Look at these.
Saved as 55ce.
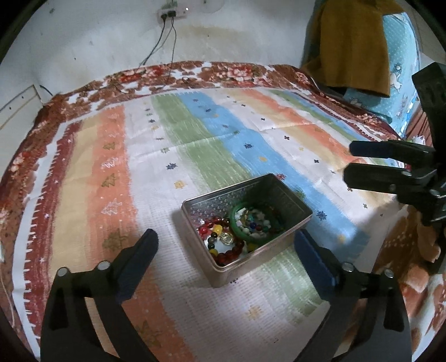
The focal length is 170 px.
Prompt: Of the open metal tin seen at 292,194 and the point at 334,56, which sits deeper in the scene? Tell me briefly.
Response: The point at 334,56, by depth.

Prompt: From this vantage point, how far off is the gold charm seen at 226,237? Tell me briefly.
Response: 23.7 cm from the camera.

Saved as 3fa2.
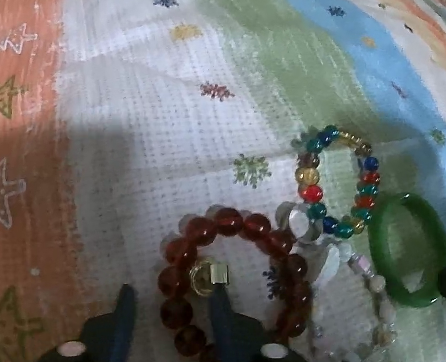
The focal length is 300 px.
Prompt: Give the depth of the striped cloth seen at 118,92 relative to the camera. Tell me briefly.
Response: I'd estimate 16.2 cm.

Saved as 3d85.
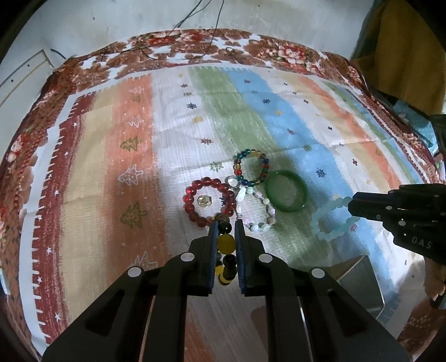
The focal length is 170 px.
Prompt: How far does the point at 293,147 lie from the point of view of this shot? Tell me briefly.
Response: Roughly 31.7 cm.

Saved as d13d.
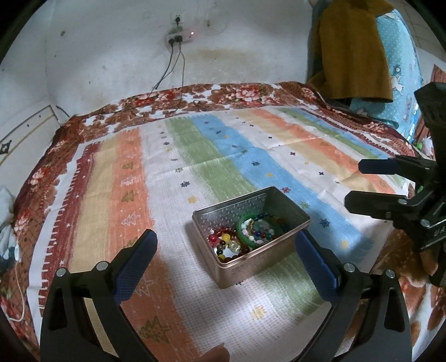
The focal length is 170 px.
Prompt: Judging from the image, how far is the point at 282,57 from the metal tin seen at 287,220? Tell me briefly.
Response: roughly 146.0 cm

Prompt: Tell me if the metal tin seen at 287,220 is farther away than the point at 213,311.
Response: yes

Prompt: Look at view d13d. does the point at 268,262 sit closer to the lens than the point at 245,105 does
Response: yes

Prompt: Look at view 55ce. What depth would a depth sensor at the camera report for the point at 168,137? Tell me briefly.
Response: Looks like 40.5 cm.

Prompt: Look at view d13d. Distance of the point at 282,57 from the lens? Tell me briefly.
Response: The depth is 110.3 cm.

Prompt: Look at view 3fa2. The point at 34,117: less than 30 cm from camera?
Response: yes

